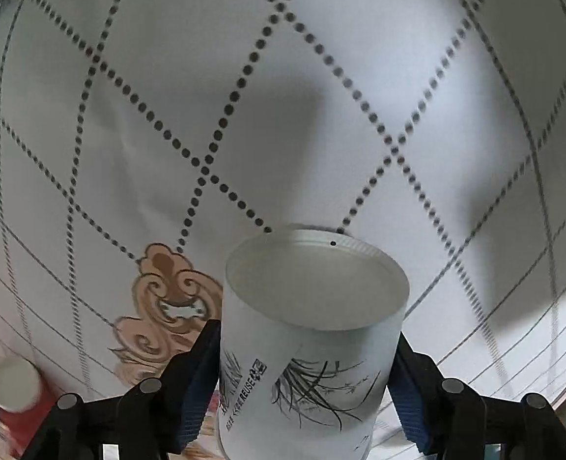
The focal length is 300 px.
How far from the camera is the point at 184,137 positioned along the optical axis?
8.0 centimetres

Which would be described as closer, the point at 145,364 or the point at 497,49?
the point at 497,49

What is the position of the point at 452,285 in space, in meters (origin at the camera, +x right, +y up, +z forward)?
(0.068, -0.022, 0.108)

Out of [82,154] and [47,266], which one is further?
[47,266]

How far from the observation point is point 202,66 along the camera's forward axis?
0.070 metres

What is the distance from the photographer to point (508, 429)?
5.0cm

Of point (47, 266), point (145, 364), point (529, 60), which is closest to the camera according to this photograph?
point (529, 60)

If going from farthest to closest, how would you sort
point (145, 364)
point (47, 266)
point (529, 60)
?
1. point (145, 364)
2. point (47, 266)
3. point (529, 60)

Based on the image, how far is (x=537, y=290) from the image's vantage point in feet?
0.363

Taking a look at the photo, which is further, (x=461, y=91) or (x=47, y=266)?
(x=47, y=266)

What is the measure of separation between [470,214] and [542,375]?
0.707ft

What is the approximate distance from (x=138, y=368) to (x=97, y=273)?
0.071 metres

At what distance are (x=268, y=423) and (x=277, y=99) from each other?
93 mm

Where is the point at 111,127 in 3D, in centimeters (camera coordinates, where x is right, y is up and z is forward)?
(-5.2, 3.2, 7.8)

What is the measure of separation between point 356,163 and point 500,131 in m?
0.050

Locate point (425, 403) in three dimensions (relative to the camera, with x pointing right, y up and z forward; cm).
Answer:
(3.8, -4.7, 6.6)

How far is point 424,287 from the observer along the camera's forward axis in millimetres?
108

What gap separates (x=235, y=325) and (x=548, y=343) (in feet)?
0.693

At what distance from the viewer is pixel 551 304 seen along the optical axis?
11.7 centimetres

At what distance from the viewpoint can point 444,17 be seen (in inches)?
2.30

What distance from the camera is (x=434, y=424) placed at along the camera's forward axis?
0.059 metres

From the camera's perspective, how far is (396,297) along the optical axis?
0.082 m

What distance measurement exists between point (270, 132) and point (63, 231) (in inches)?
3.54
